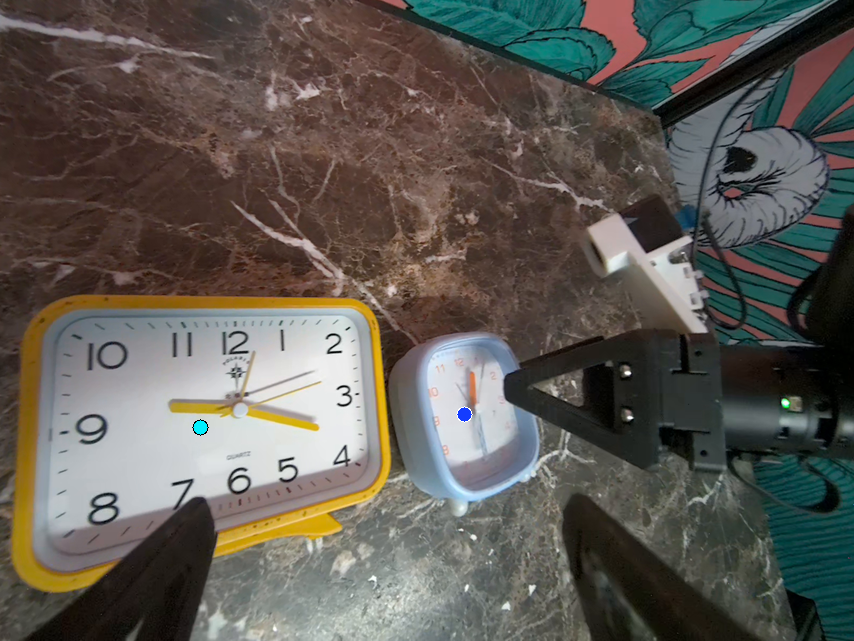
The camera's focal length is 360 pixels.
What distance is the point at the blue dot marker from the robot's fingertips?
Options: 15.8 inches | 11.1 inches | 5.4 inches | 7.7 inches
5.4 inches

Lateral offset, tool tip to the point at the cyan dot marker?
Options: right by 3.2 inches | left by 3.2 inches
left by 3.2 inches

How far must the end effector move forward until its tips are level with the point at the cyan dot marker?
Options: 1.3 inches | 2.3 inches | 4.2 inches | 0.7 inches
2.3 inches

